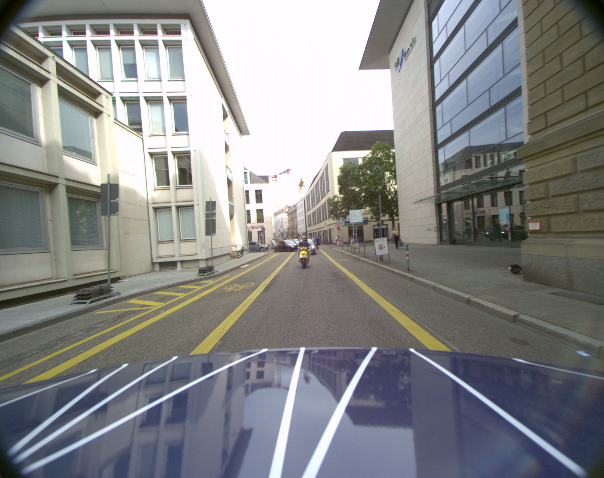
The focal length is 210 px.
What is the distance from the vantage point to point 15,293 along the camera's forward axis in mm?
6342

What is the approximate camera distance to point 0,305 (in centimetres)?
601

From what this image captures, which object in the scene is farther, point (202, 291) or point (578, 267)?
point (202, 291)

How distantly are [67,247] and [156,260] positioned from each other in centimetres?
471

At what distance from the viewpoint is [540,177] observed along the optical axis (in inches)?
188

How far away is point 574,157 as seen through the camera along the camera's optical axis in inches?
166

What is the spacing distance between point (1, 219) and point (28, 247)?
3.44 feet

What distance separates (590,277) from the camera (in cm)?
401

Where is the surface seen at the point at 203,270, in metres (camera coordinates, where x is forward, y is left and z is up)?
(10.59, 5.00, -1.43)

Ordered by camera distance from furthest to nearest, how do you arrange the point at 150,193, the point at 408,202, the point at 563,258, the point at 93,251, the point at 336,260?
1. the point at 408,202
2. the point at 336,260
3. the point at 150,193
4. the point at 93,251
5. the point at 563,258

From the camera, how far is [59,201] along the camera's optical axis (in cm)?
763

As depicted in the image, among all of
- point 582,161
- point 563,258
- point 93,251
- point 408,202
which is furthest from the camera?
point 408,202

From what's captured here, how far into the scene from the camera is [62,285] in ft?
24.7

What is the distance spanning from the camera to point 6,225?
267 inches

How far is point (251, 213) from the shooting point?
40048 mm

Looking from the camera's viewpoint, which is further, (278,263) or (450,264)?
(278,263)

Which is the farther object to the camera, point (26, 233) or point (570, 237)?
point (26, 233)

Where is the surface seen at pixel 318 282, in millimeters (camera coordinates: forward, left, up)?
(7971, -588, -1536)

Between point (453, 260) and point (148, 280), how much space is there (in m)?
14.5

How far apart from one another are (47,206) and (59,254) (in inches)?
68.2

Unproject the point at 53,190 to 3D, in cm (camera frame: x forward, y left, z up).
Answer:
(756, 891, 181)

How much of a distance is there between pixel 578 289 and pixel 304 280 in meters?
6.92

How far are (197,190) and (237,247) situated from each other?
343 inches
